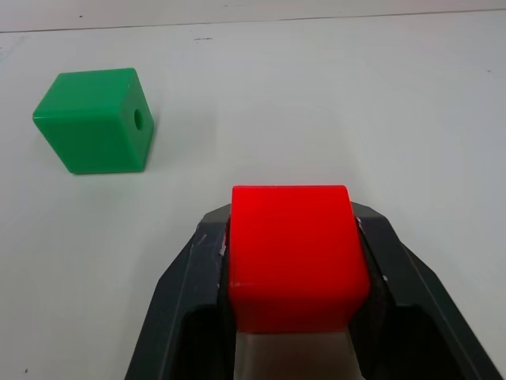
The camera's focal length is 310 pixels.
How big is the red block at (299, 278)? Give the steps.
Real span ≈ 3.5 cm
Endpoints: (299, 186), (299, 332)
Span in the image = 332 - 186 = 146 px
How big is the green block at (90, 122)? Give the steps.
Real span ≈ 4.5 cm
Endpoints: (37, 126), (153, 118)
Span in the image = √((153 - 37)² + (126 - 118)²) = 116 px
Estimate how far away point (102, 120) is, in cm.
10.6
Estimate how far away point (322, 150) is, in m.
0.131
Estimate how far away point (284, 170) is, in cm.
12.4
